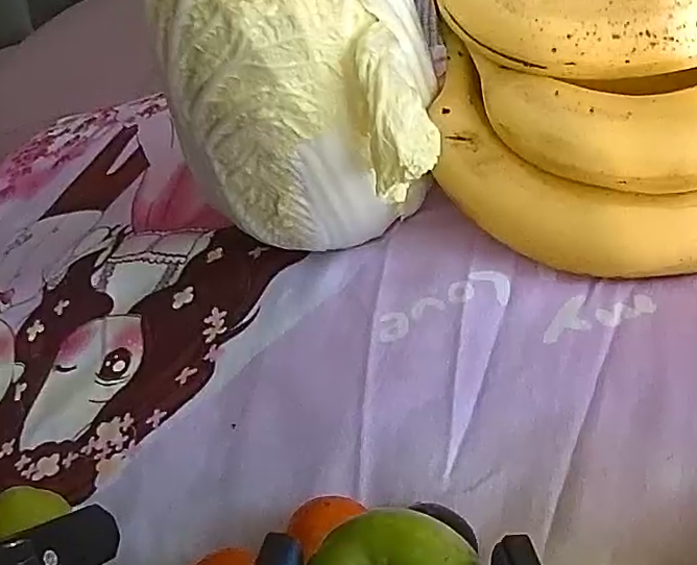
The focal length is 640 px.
(1) Give an estimate of the distance between the spot at pixel (x=663, y=330) and the spot at pixel (x=524, y=280). Answer in centimetres. Format: JSON
Solution: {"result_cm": 6.1}
(2) Give an estimate of the distance between the spot at pixel (x=226, y=481) and the spot at pixel (x=75, y=489). Answer in centimetres. Format: JSON
Solution: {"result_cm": 8.4}
(3) Give an estimate of the distance between the spot at pixel (x=151, y=92) and the spot at pixel (x=192, y=107). Answer in centimetres. Format: JSON
Solution: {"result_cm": 44.5}
